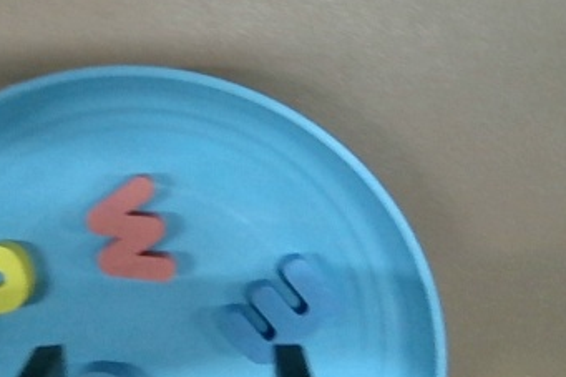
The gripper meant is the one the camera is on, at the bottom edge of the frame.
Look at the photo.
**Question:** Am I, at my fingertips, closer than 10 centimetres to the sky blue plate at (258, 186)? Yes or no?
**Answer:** yes

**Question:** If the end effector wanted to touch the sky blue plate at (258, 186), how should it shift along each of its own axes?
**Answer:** 2.7 centimetres right, 3.8 centimetres up, 5.3 centimetres forward

